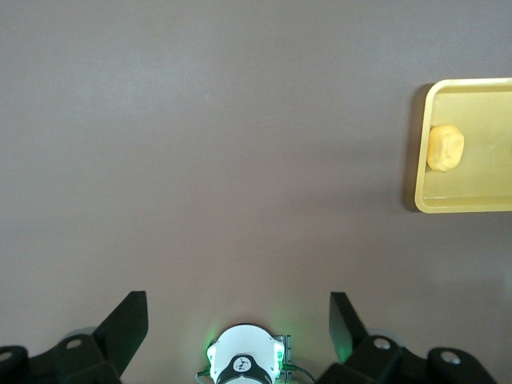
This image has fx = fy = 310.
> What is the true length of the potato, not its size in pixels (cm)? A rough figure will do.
9 centimetres
